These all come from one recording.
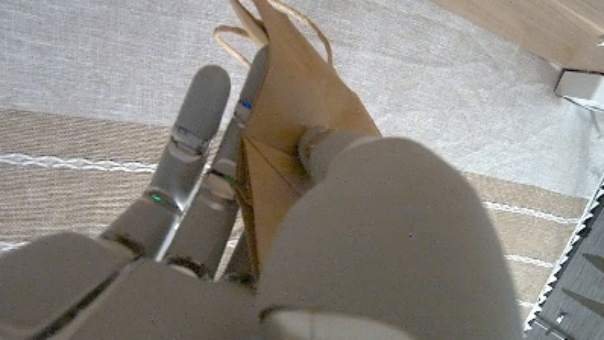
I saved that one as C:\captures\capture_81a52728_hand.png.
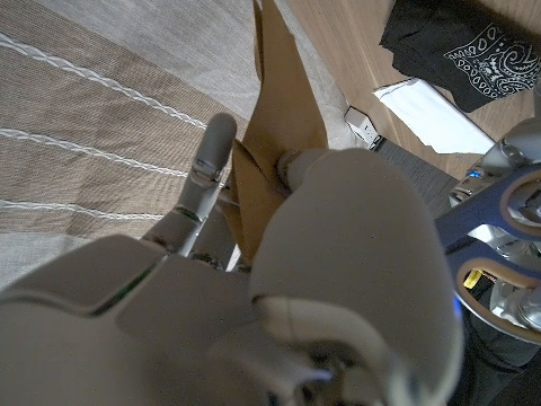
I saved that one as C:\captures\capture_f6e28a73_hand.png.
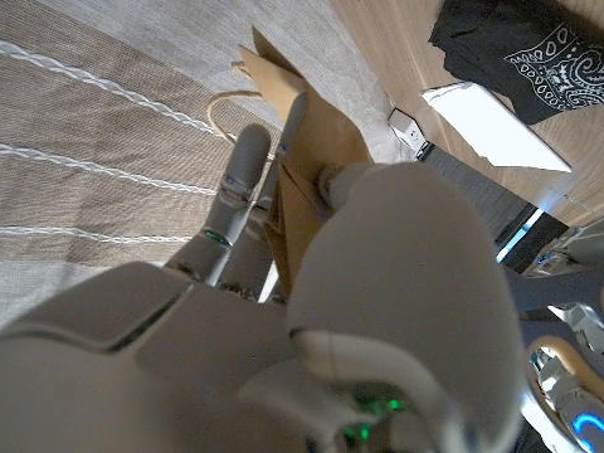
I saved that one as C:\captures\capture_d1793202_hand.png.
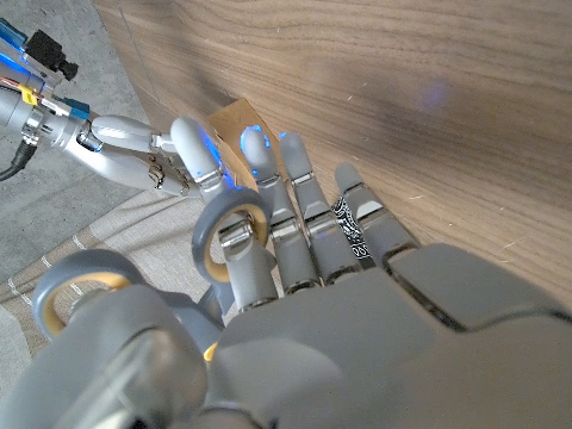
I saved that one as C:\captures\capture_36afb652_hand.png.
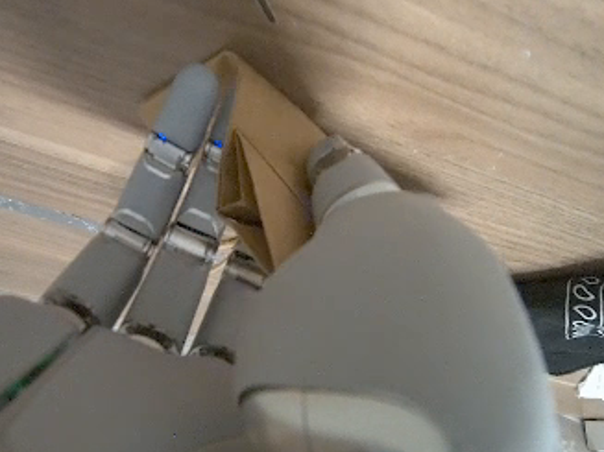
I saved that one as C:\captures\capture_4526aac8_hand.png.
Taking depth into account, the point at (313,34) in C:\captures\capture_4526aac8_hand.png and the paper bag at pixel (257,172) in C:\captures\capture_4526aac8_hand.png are 1.7 inches apart.
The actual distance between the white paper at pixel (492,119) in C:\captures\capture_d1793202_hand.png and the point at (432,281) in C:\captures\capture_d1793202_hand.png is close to 20.1 inches.
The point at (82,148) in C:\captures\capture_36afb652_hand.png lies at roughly 10.7 inches from the camera.
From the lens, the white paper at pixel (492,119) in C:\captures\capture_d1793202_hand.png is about 17.3 inches away.
